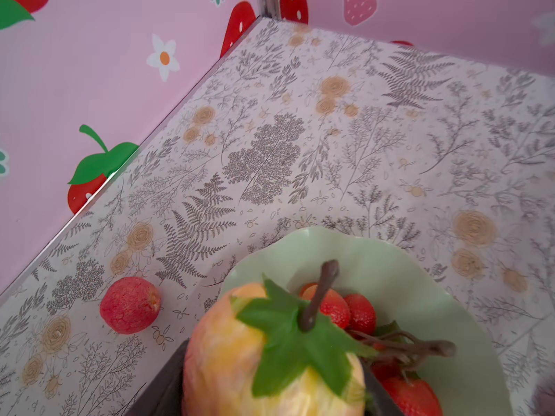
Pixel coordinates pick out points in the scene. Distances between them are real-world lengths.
Please give distance of the point at 154,311 from the point at 524,277. A rough figure will do. Spell it out.
Thirty-eight centimetres.
Under 20 centimetres from the camera, the point at 154,311?
No.
Next, the distance between the point at 396,96 and the point at 200,197. A rough figure will do. Spell it out.
Thirty-one centimetres.
Distance of the point at 515,13 from the lens? A rough figure will do. Spell it out.
Thirty-four centimetres.
